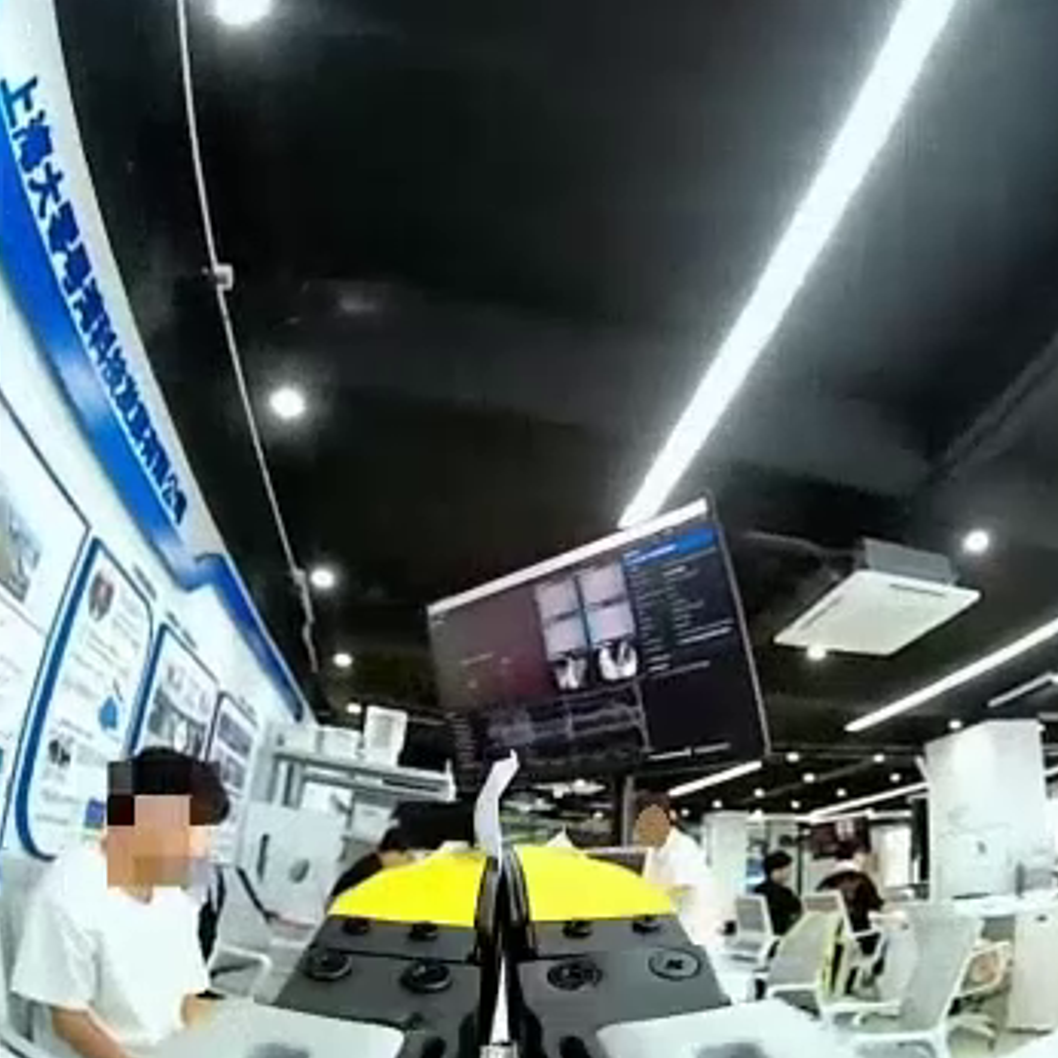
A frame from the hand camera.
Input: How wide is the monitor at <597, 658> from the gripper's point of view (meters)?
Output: 0.34 meters.
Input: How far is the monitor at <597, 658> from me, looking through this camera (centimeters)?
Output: 95 centimeters.
